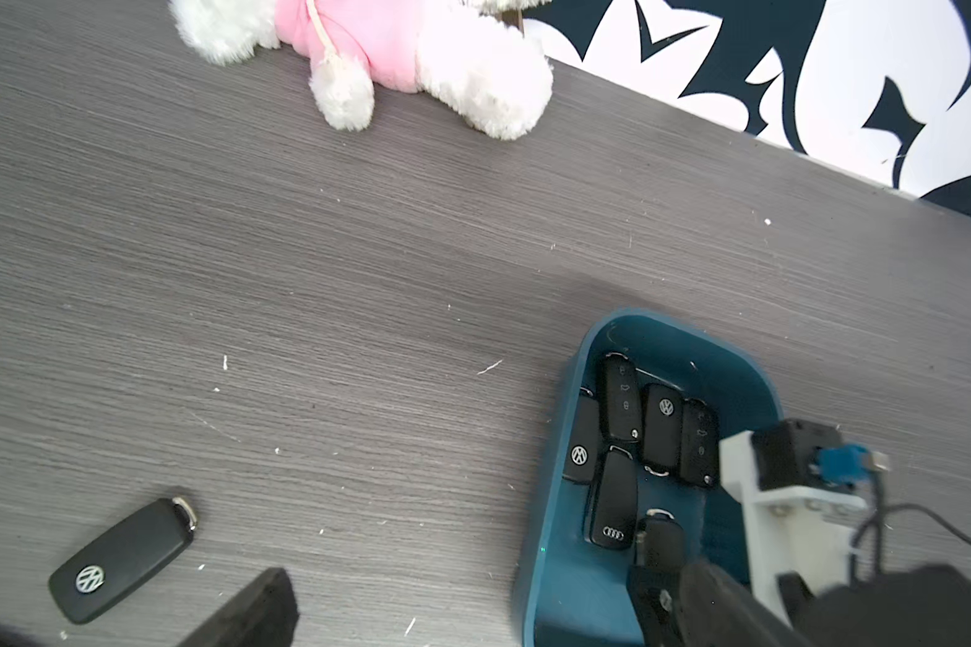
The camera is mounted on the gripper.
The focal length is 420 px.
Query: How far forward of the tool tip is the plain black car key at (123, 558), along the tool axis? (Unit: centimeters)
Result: 9.7 centimeters along the approach axis.
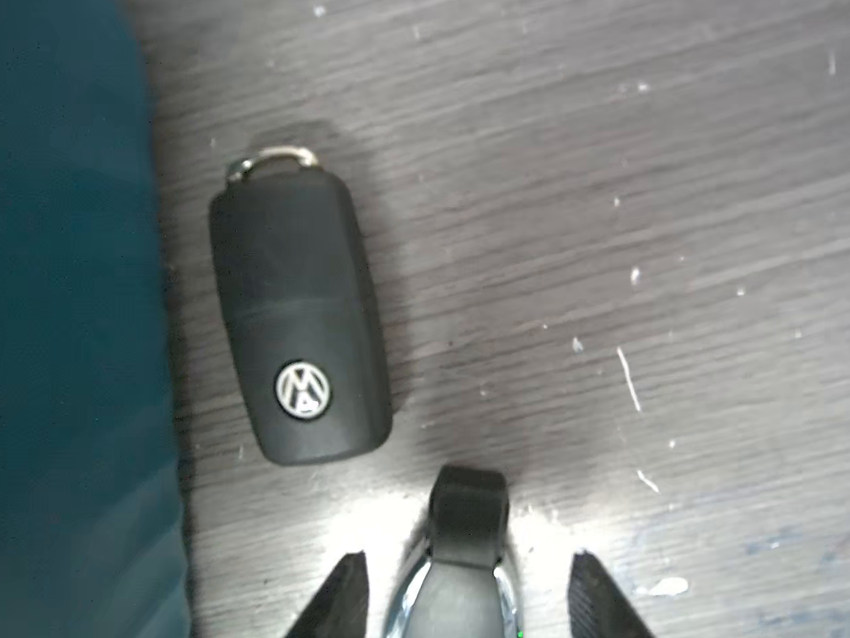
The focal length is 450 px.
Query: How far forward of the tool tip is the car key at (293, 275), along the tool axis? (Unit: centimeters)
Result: 3.1 centimeters along the approach axis.
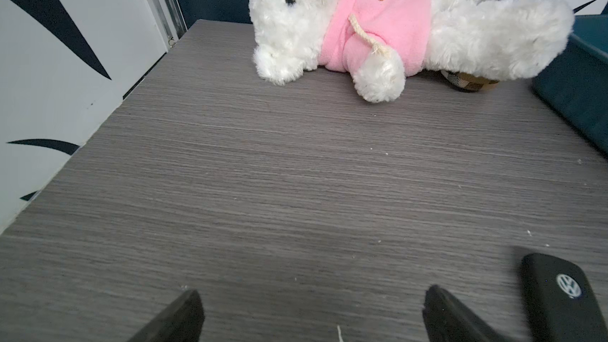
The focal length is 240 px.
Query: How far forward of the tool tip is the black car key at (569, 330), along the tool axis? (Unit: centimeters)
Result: 2.1 centimeters along the approach axis.
